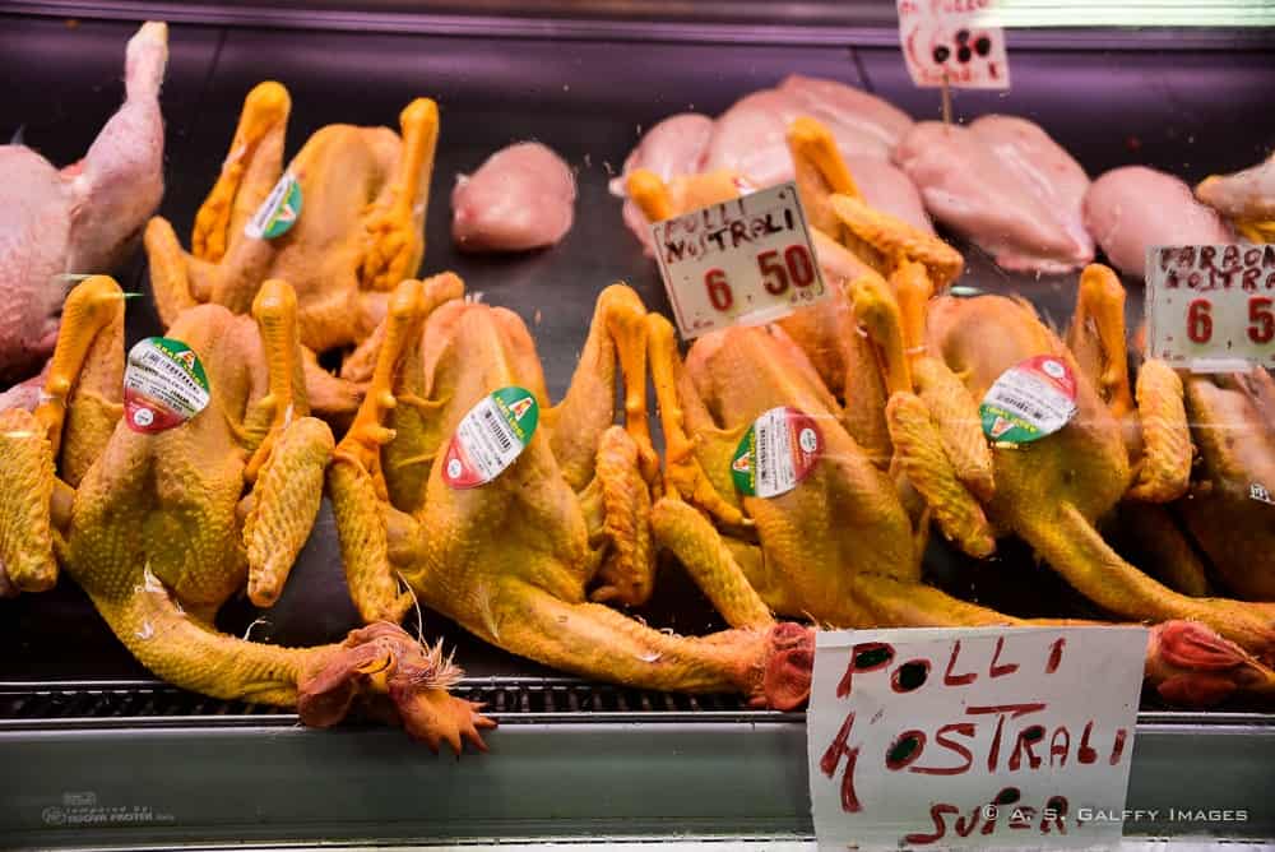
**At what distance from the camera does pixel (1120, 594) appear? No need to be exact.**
around 1.4m

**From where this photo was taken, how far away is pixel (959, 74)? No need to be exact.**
around 1.5m

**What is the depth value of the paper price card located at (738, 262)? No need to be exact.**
around 1.4m

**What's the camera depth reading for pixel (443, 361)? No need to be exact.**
around 1.4m

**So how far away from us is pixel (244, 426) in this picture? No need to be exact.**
around 1.4m

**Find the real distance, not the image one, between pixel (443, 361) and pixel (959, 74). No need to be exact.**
around 0.5m

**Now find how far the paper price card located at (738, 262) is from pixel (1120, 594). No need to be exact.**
around 0.4m

